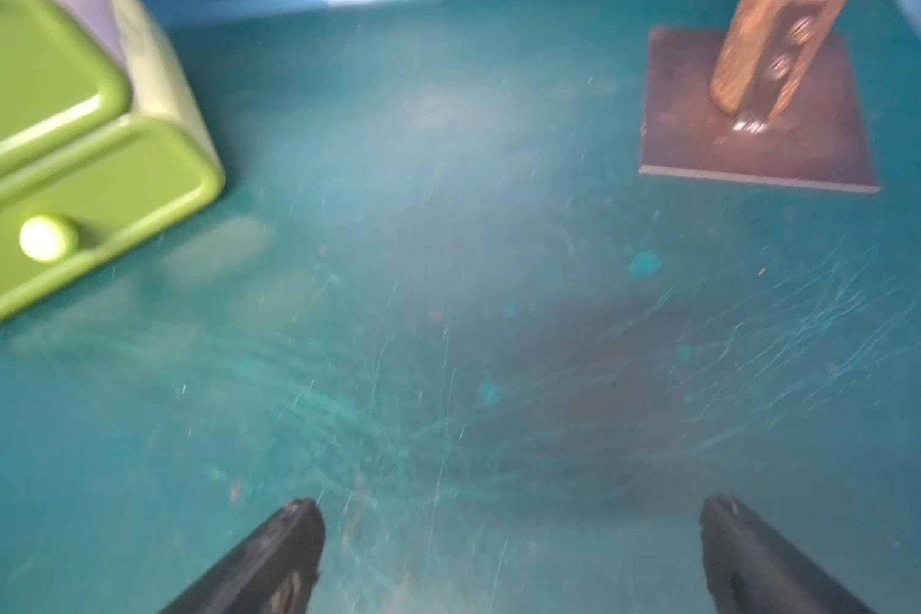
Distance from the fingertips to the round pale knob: 325 mm.
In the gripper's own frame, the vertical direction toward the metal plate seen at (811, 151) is up.
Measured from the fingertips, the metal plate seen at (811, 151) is 313 mm away.
